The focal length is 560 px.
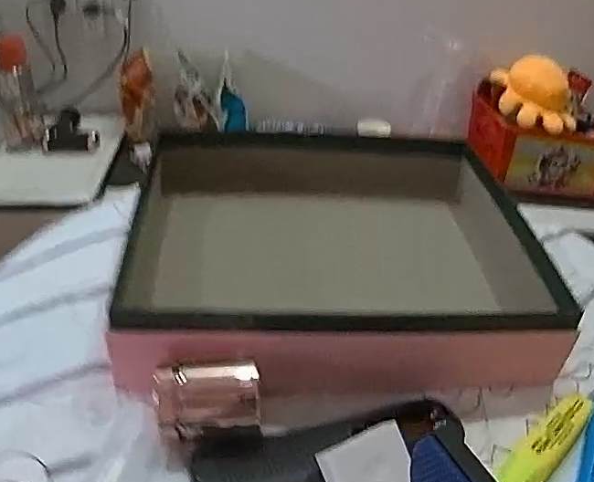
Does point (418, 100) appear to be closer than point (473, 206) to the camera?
No

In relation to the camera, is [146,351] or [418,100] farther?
[418,100]

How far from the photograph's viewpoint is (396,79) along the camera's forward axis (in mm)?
1284

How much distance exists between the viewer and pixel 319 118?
4.356 feet

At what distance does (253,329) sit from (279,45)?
105.8cm

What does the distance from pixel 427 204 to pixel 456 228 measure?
0.04 metres

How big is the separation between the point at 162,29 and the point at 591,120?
1036 mm

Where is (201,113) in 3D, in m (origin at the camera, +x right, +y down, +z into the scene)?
(-0.196, -0.272, 1.163)

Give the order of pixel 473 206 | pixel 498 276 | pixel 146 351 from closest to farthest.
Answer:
pixel 146 351, pixel 498 276, pixel 473 206

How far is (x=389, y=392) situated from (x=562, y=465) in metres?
0.12

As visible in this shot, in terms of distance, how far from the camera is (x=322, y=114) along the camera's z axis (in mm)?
1322

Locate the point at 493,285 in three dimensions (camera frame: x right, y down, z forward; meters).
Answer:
(0.152, 0.032, 0.413)

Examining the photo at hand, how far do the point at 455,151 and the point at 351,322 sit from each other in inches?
10.47

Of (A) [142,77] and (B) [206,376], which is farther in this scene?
(A) [142,77]

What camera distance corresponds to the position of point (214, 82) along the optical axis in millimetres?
1229

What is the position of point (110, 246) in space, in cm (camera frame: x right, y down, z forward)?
(-14.4, 0.4, 41.7)

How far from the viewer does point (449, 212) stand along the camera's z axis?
1.630 feet

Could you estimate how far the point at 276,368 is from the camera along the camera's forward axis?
308 mm

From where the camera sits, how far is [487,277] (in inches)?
16.61

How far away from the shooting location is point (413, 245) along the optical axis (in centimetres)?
45.2

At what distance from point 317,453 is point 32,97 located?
1101 millimetres

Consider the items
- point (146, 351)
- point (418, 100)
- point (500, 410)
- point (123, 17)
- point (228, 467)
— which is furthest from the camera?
point (418, 100)

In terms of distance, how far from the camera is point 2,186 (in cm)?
102.3
